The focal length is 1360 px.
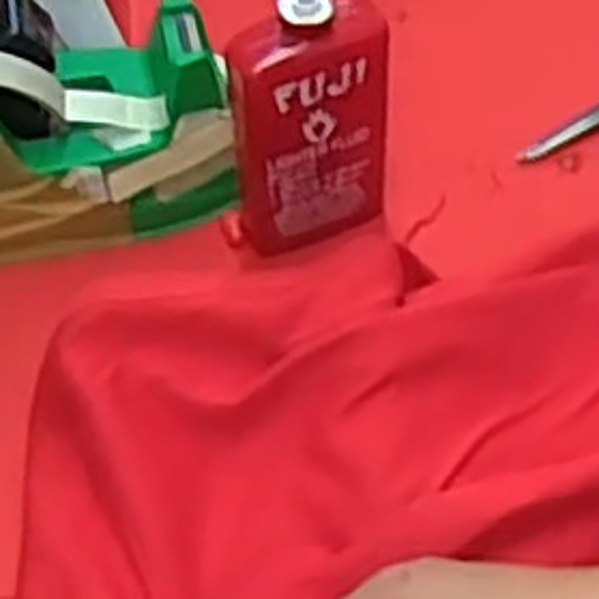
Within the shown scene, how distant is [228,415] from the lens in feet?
1.52

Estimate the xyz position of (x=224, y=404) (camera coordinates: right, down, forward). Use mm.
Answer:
(-25, 36, 466)

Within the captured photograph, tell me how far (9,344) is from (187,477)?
0.365 feet

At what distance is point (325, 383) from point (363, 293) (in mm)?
35

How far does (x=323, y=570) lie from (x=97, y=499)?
7.9 centimetres

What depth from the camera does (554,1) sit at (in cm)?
65.9

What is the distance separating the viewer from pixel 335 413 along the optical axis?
46.4cm

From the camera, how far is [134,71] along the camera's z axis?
0.56 meters

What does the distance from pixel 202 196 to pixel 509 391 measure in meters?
0.15

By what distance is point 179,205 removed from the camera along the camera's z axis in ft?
1.79

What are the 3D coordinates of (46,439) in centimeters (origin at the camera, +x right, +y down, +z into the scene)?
(-8.7, 4.8, 47.4)

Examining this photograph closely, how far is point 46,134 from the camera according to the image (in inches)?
20.67

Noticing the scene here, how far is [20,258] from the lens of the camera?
0.54m

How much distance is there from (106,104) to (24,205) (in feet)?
0.16

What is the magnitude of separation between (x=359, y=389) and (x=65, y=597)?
4.69 inches

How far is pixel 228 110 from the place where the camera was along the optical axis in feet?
1.72

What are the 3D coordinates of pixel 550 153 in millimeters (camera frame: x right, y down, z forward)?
(106, -62, 576)

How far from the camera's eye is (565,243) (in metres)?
0.51
